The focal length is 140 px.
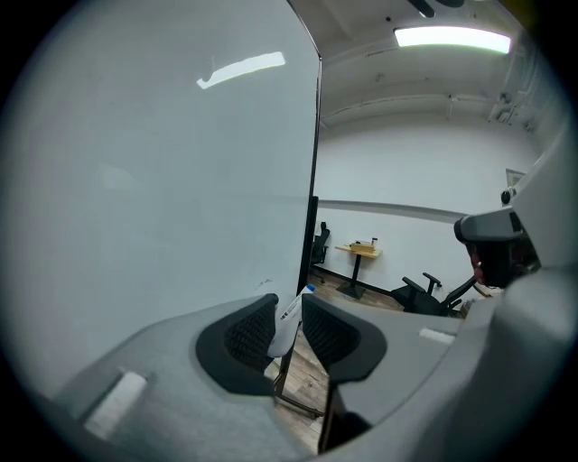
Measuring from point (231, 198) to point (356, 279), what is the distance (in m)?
2.617

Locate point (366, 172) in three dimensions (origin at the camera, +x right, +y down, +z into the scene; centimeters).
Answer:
(138.2, -100.3, 212.9)

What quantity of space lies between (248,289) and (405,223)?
248.7 centimetres

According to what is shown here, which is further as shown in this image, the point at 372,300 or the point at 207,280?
the point at 372,300

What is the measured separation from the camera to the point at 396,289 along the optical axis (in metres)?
1.189

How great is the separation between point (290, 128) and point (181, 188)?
9.09 inches

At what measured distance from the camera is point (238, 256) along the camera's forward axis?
0.598 feet

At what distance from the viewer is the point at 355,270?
2.171m

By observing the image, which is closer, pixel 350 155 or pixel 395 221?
pixel 395 221

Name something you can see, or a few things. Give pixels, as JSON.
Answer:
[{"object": "blue cap", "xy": [310, 288]}]

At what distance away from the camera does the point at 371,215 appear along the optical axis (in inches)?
84.53

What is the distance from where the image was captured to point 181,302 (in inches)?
4.50

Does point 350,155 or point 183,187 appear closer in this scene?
point 183,187

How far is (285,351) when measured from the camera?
200mm

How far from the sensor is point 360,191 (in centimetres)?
223.5

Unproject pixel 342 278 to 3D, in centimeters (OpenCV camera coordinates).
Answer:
(109.3, 99.4, 254.4)

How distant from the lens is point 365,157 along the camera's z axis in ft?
6.884

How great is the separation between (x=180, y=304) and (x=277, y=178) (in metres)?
0.229
